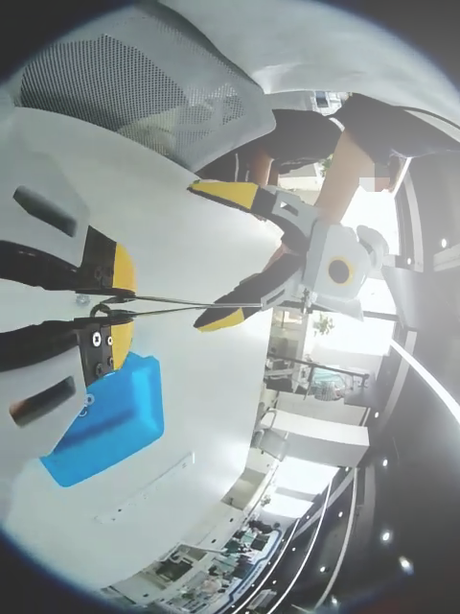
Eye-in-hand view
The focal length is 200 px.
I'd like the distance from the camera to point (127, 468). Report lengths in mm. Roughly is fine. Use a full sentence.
The distance from the camera to point (127, 468) comes out to 227 mm.

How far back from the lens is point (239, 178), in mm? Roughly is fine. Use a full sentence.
The scene depth at point (239, 178) is 740 mm.

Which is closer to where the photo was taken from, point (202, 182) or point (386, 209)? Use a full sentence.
Out of point (202, 182) and point (386, 209), closest to the camera is point (202, 182).

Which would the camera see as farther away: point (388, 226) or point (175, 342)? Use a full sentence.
Between point (388, 226) and point (175, 342), the greater distance from the camera belongs to point (388, 226).

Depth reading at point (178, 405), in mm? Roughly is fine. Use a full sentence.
Looking through the camera, point (178, 405) is about 335 mm away.

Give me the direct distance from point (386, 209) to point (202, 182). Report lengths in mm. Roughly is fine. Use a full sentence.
Going straight from point (386, 209) to point (202, 182) covers 5048 mm.

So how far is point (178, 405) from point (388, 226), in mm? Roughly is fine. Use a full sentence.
The distance from point (178, 405) to point (388, 226) is 4970 mm.

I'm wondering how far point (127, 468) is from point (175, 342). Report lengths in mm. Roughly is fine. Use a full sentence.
The straight-line distance between point (175, 342) and point (127, 468) is 242 mm.

